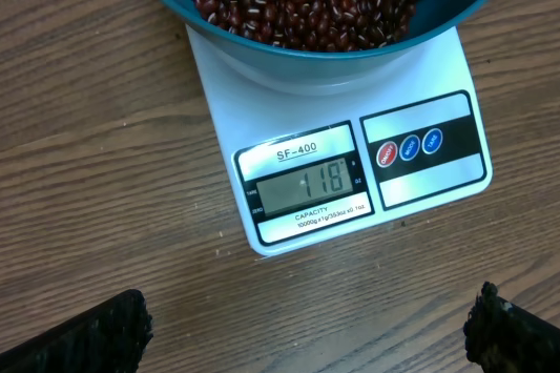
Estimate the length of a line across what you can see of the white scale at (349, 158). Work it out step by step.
True size ≈ 15.2 cm
Edges: (219, 145), (470, 75)
Size in the image = √((470 - 219)² + (145 - 75)²) = 261 px
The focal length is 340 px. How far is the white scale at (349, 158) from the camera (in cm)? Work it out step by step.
Depth = focal length · true size / size in the image = 340 · 15.2 / 261 = 19.8 cm
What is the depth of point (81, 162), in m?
0.201
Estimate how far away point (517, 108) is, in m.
0.227
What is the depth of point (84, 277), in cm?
19.8
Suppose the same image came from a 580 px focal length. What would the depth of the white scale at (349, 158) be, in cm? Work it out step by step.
Depth = focal length · true size / size in the image = 580 · 15.2 / 261 = 33.8 cm
